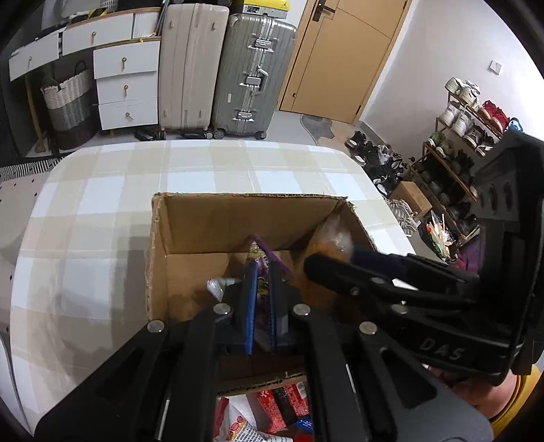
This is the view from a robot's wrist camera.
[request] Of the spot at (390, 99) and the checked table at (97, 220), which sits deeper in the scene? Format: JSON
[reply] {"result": "spot at (390, 99)"}
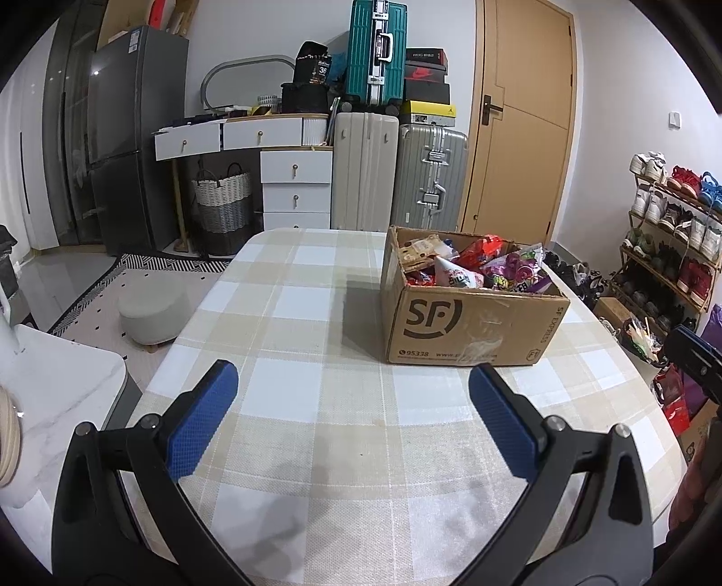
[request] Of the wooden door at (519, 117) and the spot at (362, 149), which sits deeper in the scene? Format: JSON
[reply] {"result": "wooden door at (519, 117)"}
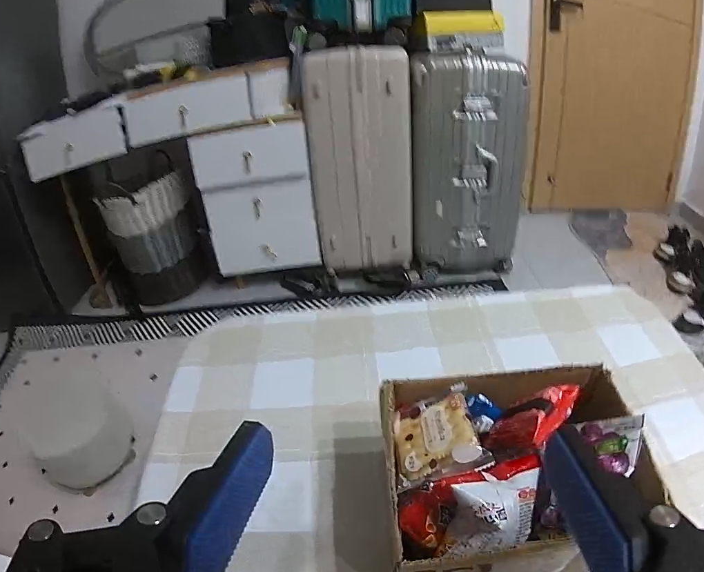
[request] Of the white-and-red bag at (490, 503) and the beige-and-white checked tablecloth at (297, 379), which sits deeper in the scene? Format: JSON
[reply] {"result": "beige-and-white checked tablecloth"}
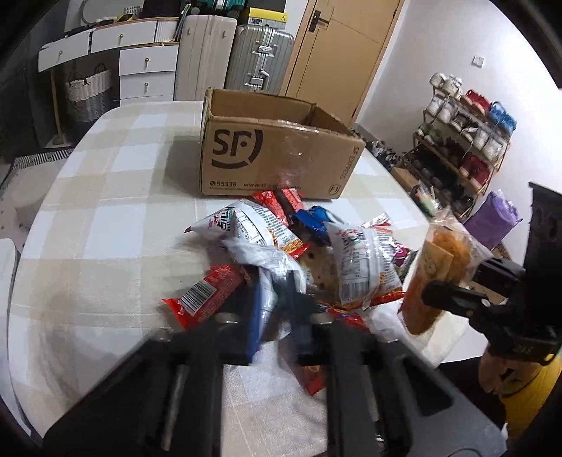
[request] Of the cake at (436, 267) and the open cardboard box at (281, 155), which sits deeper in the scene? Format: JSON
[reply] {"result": "open cardboard box"}
